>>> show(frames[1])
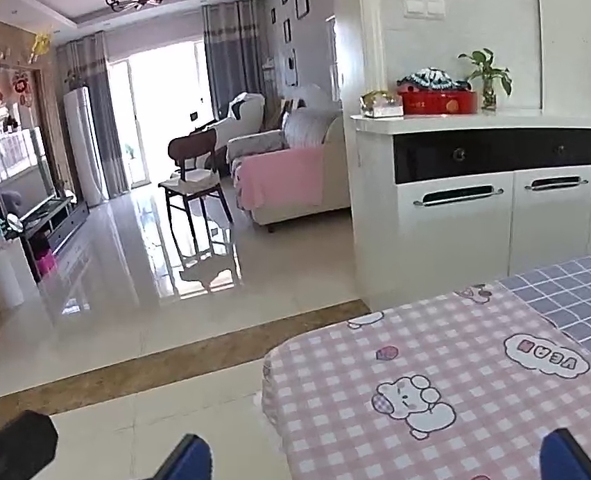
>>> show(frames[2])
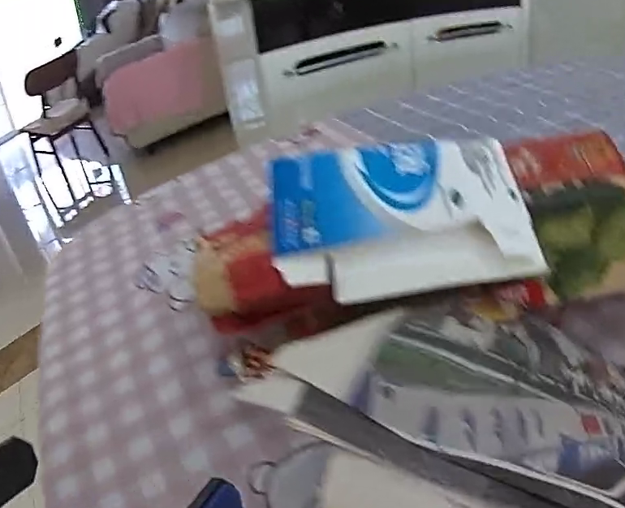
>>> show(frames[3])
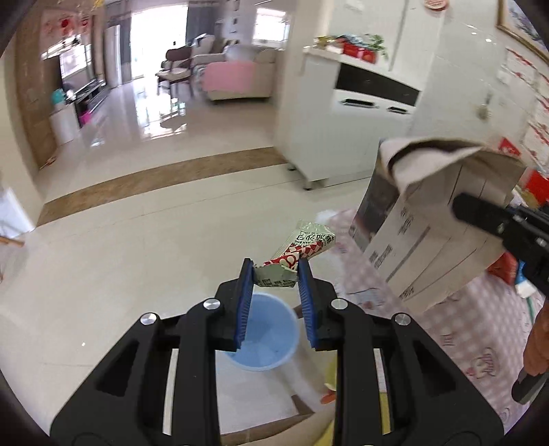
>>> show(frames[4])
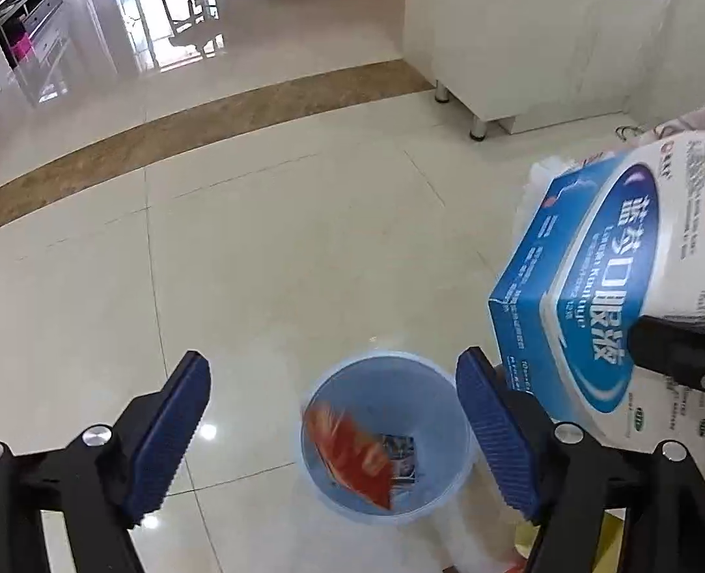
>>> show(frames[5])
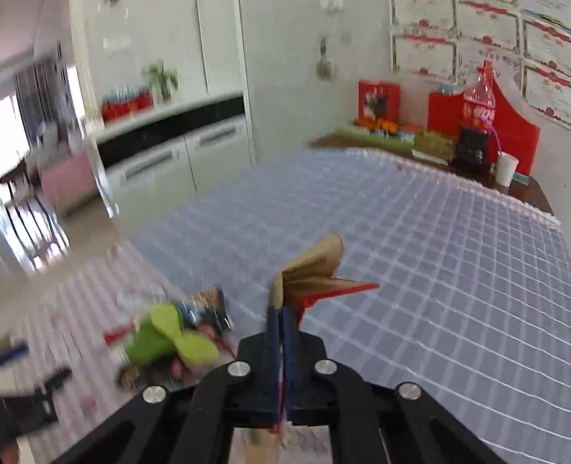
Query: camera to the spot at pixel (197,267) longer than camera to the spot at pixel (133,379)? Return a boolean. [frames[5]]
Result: true
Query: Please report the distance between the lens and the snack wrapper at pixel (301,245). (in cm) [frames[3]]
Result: about 14 cm
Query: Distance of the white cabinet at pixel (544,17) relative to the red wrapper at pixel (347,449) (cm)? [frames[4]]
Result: about 114 cm
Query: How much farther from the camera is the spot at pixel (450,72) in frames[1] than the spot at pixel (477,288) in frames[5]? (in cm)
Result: 112 cm
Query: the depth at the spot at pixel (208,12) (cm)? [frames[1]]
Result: about 533 cm
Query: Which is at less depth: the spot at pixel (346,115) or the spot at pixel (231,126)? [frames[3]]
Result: the spot at pixel (346,115)
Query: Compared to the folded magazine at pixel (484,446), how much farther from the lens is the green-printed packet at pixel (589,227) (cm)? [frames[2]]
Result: about 7 cm
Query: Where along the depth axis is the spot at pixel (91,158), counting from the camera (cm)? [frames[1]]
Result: about 522 cm
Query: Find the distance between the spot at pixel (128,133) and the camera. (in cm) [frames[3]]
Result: about 166 cm
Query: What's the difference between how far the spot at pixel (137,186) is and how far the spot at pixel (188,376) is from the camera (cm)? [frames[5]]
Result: about 84 cm
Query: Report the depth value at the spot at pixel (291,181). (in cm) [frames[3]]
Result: about 139 cm
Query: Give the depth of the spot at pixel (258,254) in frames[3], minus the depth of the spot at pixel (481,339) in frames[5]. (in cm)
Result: 71 cm
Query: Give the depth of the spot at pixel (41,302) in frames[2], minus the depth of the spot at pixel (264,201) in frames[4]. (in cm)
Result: 78 cm
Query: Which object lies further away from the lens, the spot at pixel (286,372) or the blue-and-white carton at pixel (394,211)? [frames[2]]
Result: the blue-and-white carton at pixel (394,211)
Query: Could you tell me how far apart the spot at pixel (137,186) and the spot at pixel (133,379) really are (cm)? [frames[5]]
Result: about 106 cm
